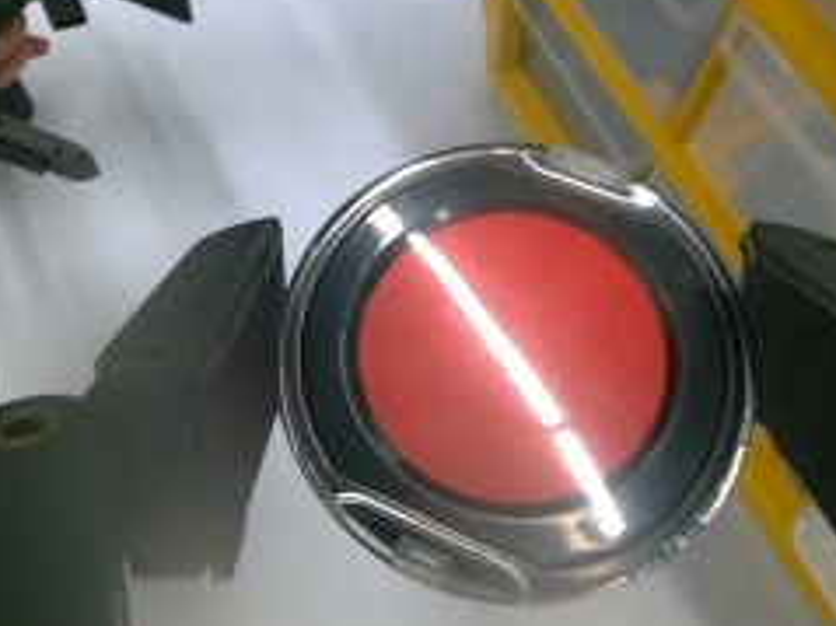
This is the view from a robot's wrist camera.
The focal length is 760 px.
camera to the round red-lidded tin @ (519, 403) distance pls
Depth: 8.3 cm.
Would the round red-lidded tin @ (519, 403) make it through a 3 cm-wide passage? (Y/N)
N
